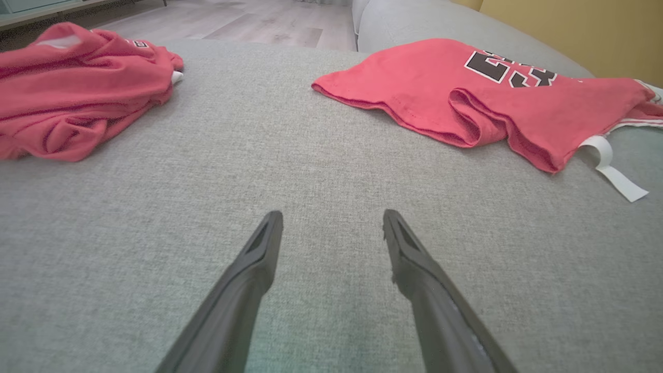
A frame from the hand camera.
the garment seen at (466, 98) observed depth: 8.5 in
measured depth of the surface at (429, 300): 2.7 in
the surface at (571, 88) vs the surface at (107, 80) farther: The surface at (571, 88)
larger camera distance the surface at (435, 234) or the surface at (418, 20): The surface at (418, 20)
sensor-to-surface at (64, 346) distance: 3.9 in
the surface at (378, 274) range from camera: 5.1 in
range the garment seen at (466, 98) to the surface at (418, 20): 27.4 in
